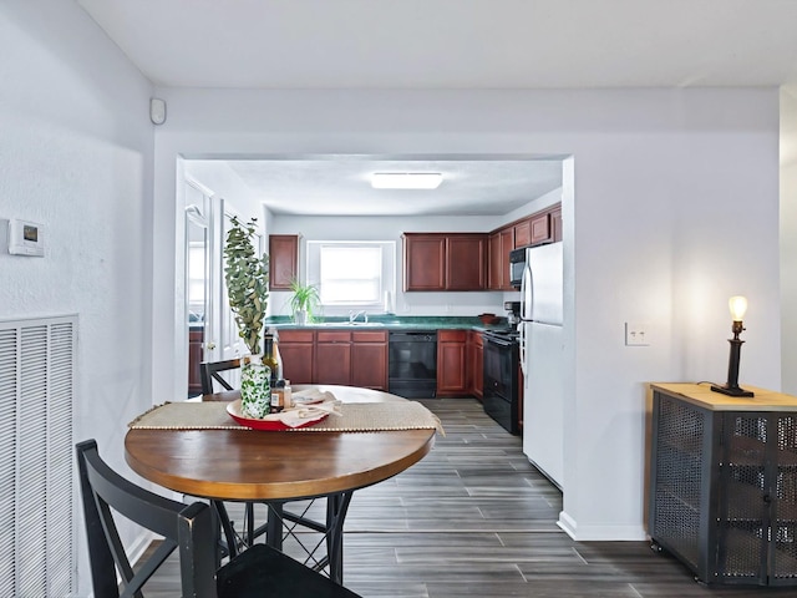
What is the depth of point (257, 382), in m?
1.480
